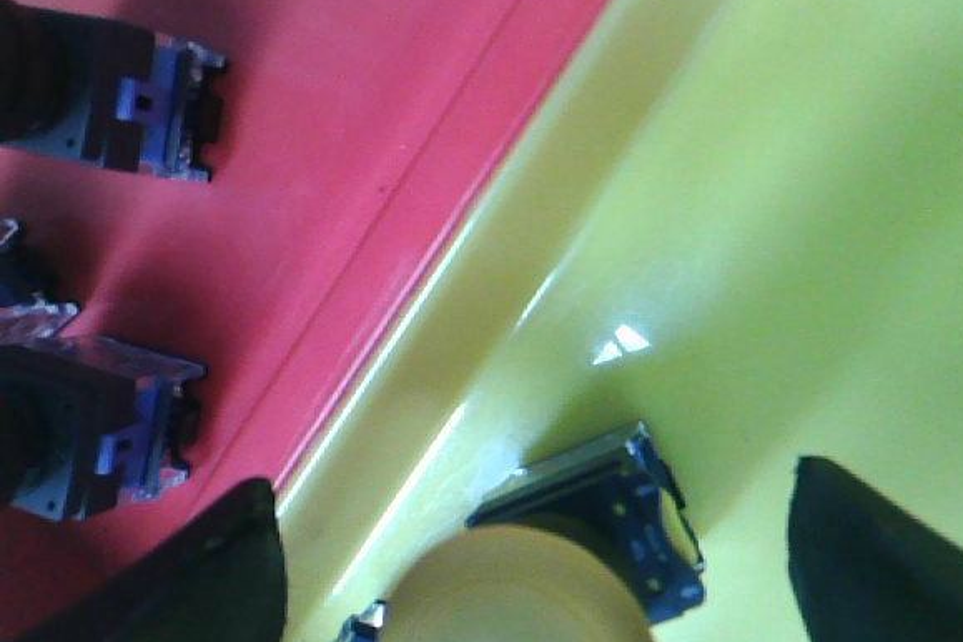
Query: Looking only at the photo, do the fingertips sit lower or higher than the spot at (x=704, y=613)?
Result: higher
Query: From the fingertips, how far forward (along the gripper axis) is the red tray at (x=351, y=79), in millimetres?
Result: 89
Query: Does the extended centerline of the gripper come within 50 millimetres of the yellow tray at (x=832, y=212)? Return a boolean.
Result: false
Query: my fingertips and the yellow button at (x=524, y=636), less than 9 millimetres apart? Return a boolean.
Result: false
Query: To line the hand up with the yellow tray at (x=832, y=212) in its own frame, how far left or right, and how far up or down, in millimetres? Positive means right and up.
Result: 58, 33
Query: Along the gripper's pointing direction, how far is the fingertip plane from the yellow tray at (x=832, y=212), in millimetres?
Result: 57
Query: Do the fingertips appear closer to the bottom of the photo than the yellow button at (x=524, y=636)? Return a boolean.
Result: false
